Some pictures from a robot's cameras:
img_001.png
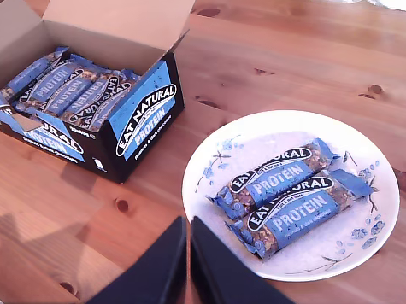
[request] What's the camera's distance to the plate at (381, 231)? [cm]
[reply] 32.7 cm
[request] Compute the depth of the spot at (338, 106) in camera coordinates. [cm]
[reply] 47.8 cm
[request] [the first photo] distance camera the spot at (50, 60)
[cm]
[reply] 53.4 cm
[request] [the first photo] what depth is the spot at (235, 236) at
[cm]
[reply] 36.3 cm
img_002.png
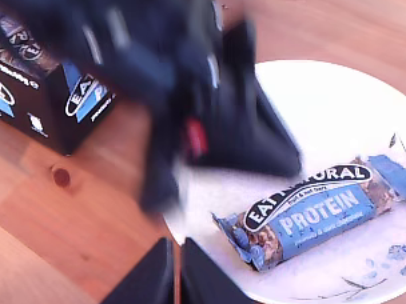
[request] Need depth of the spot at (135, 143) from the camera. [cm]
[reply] 45.9 cm
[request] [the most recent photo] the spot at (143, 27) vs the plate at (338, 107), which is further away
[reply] the plate at (338, 107)
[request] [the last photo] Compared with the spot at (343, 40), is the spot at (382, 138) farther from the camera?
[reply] no
